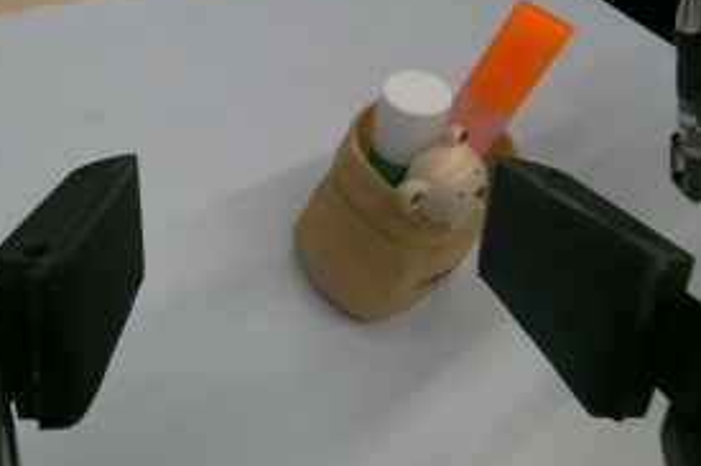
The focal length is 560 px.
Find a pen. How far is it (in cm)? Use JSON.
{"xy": [692, 95], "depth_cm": 20.8}
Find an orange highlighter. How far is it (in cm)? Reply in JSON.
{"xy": [505, 72], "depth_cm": 21.9}
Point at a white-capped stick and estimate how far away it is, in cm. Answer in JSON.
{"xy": [409, 115], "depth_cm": 19.3}
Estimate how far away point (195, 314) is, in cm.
24.5
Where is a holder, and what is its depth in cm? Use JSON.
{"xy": [363, 253], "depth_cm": 22.8}
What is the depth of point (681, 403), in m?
0.070
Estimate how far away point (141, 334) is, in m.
0.235
